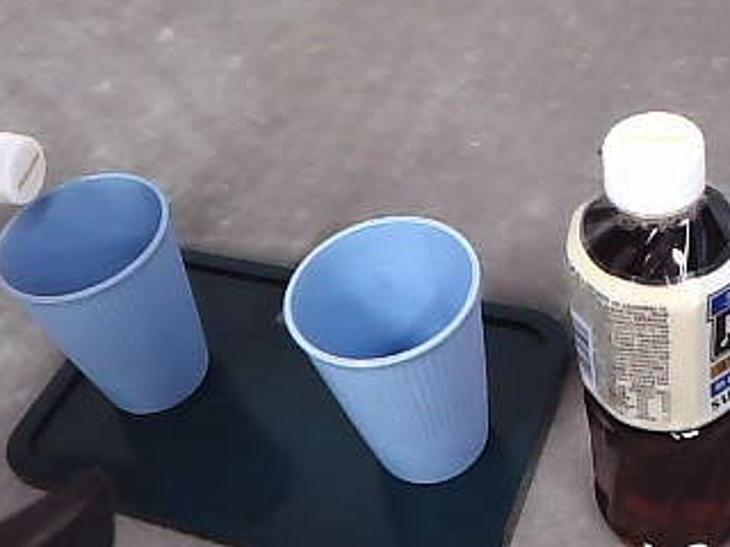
Q1. How distant is the tray at x=277, y=472 from the gripper fingertips in inches?
A1. 15.0

